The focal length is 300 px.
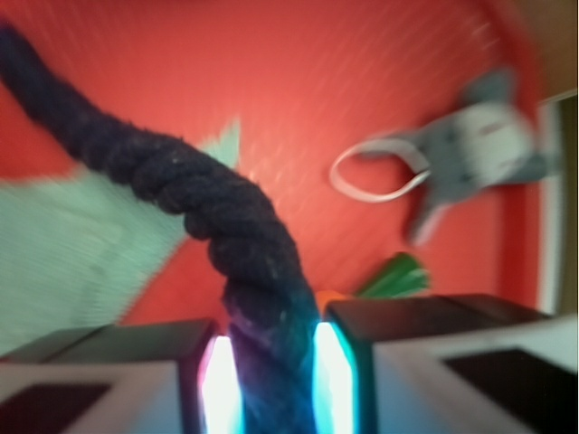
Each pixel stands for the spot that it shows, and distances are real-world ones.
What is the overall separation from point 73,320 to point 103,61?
105mm

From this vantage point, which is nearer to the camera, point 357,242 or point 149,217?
point 149,217

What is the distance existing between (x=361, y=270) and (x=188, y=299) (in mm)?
78

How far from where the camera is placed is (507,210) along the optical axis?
152mm

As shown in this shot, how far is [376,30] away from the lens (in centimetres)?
13.9

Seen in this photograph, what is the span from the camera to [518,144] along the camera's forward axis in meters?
0.11

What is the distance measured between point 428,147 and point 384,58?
0.174ft

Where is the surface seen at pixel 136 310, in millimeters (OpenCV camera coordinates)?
(-56, 36, 118)

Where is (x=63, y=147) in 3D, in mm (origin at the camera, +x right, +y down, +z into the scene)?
(-82, -29, 111)

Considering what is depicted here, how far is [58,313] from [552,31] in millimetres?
275

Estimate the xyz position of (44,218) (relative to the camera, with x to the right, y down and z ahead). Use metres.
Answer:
(-0.088, -0.001, 0.109)

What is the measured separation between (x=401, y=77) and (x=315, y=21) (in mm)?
49

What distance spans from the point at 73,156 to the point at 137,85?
0.04 metres

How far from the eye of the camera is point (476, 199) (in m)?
0.15

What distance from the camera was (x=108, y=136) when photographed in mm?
104

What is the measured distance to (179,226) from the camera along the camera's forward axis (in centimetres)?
12.0

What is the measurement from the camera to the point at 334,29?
135 millimetres

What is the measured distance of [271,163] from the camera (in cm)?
13.0

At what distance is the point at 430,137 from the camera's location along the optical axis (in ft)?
0.40

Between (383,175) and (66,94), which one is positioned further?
(383,175)

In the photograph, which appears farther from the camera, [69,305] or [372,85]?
[372,85]
